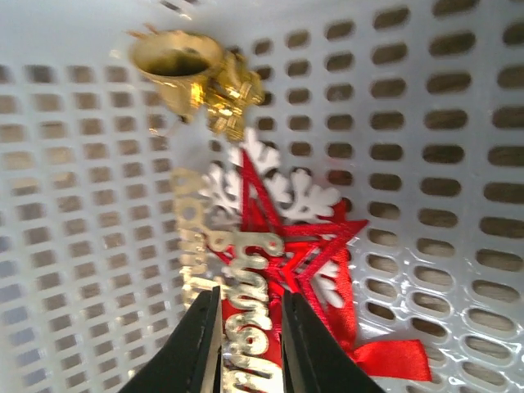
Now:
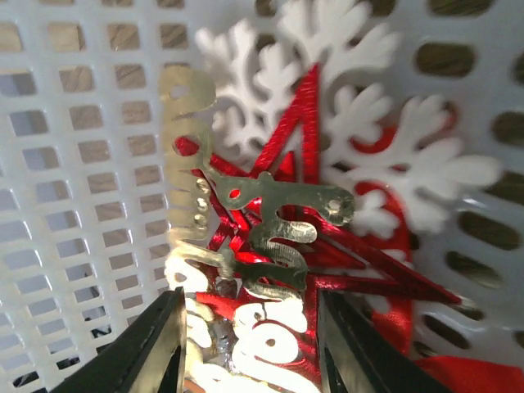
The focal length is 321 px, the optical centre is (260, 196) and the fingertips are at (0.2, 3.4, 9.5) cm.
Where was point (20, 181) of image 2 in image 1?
[72, 243]
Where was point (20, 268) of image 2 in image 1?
[53, 310]
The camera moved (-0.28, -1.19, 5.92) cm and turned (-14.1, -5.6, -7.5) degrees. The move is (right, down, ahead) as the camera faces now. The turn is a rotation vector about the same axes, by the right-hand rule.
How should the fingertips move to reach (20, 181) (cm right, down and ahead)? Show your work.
Match in image 1: (72, 243)
Lens distortion: small
Corrected for the turn = (72, 243) rotated by (14.1, 5.6, 7.5) degrees = (112, 142)
Disparity in x = 112 - 20 = 92 px
Pixels from centre = 112 - 260 = -148 px
Depth = (focal length × move right - pixels from centre × move ahead) / disparity = (321 × (-0.28) - (-148) × 5.92) / 92 = (-89.88 - (-876.16)) / 92 = 786.28 / 92 = 8.5 cm
Right of the camera = (x - centre x) × depth / focal length = (20 - 260) × 8.5 / 321 = -6.4 cm
Down from the camera = (y - centre y) × depth / focal length = (181 - 196) × 8.5 / 321 = -0.4 cm
Offset = (right, down, depth) - fingertips = (-6.4, -0.4, 8.5) - (0.2, 3.4, 9.5) = (-6.6, -3.8, -1.0) cm
Would closing now pinch that exact spot? no
